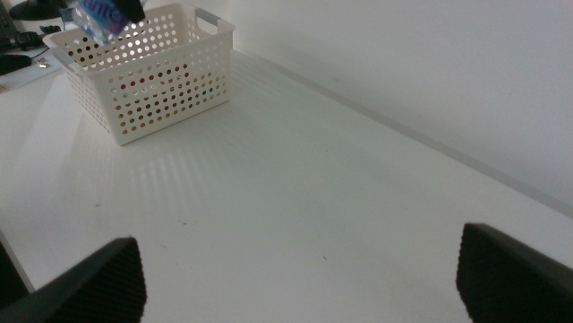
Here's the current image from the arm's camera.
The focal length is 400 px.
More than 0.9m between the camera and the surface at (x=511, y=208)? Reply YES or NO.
NO

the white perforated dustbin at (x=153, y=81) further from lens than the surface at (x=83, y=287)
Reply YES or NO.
YES

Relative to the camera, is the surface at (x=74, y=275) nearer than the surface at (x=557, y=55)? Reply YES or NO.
YES

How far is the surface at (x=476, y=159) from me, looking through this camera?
0.70m.

